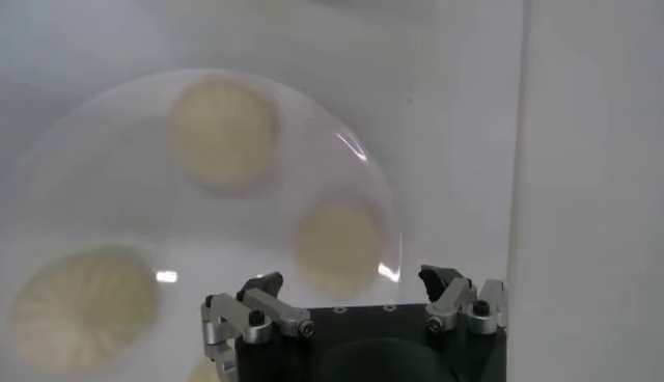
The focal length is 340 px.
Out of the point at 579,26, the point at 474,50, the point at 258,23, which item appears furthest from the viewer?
the point at 579,26

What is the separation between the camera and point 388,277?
350mm

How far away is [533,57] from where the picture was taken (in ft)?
1.43

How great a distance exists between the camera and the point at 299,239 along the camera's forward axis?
0.32 metres

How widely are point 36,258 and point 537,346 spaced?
0.51 metres

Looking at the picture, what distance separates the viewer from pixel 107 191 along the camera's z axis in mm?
260

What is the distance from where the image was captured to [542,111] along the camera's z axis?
0.43m

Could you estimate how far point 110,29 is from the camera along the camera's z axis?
0.27 m

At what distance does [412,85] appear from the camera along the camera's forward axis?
0.38 m

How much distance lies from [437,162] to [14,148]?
0.38m

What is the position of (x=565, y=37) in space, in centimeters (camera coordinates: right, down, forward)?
(31.0, -21.4, 45.3)

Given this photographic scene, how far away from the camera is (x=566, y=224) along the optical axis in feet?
1.45

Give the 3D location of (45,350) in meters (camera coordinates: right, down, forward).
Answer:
(-0.209, 0.110, 0.244)

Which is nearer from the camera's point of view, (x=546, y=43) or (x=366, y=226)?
(x=366, y=226)

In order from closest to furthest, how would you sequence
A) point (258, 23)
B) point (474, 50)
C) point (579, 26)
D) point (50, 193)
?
1. point (50, 193)
2. point (258, 23)
3. point (474, 50)
4. point (579, 26)

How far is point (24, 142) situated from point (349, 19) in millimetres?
300

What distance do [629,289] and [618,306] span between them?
35 millimetres

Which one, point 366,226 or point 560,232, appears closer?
point 366,226

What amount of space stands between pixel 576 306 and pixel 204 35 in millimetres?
535

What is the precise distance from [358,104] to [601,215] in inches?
15.09

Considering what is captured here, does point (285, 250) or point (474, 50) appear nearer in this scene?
point (285, 250)

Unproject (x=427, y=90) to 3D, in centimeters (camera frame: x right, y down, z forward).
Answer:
(10.5, -12.0, 38.4)

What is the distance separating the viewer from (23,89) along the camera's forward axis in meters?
0.25
